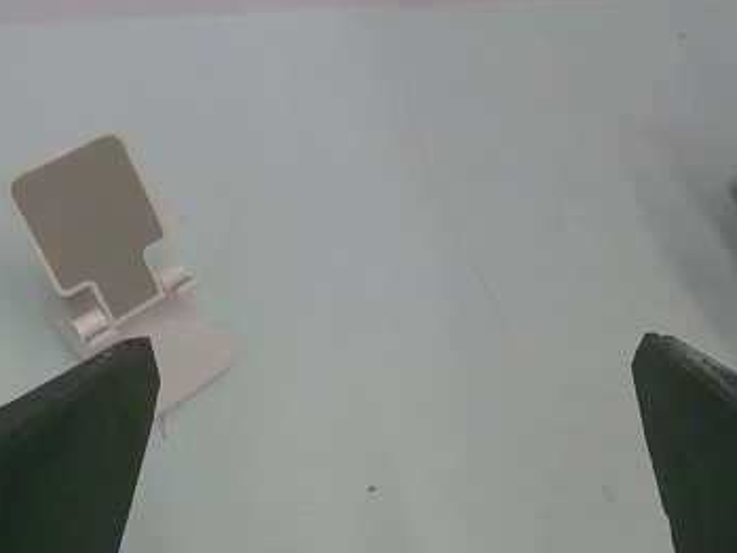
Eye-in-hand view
Q1. Could you check if the surface at [136, 140] is closer to the camera than 78 centimetres?
A1. yes

Q2. Estimate the camera's range to the empty white stand near [104, 243]. No need to be exact.
A2. Maybe 43 centimetres.

Q3. Which sits closer to the camera, the surface at [220, 180] or the surface at [246, 486], in this frame?
A3. The surface at [246, 486] is nearer the lens.

Q4. I want to know how far the surface at [288, 437] is from the camera. No need to be exact.
A4. Its depth is about 45 centimetres.

Q5. So which is further, the surface at [387, 108] or the surface at [288, 463]?
A5. That's the surface at [387, 108].

Q6. I'd like the distance from the camera to the surface at [231, 220]. No need to be exact.
A6. That's 55 centimetres.

Q7. How far do you reckon the surface at [136, 140] is from the empty white stand near [104, 243]? No need to be exact.
A7. Approximately 19 centimetres.

Q8. Q: distance between the surface at [246, 486] and the surface at [288, 437]? No need to be exact.
A8. approx 3 centimetres

